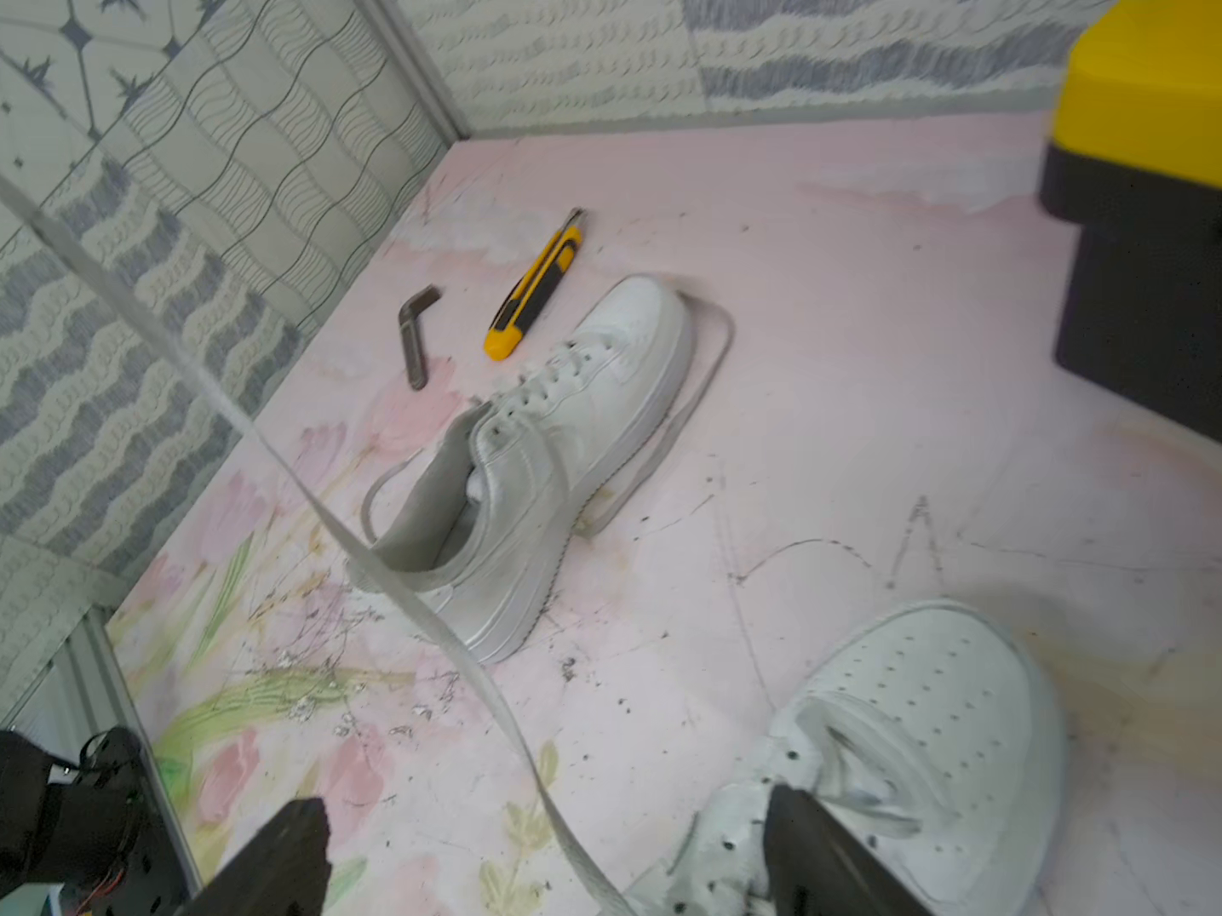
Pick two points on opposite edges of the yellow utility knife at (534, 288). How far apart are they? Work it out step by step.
Actual span ≈ 15.6 cm
Edges: (488, 356), (585, 214)
Span in pixels = √((585 − 488)² + (356 − 214)²) = 172 px
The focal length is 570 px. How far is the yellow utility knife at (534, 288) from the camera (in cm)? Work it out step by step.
Distance from the camera = focal length × actual span ÷ span in pixels = 570 × 15.6 ÷ 172 = 51.7 cm
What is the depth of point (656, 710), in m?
0.31
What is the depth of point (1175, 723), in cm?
21.7
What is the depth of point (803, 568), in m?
0.31
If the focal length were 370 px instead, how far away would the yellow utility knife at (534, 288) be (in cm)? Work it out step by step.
Distance from the camera = focal length × actual span ÷ span in pixels = 370 × 15.6 ÷ 172 = 33.6 cm
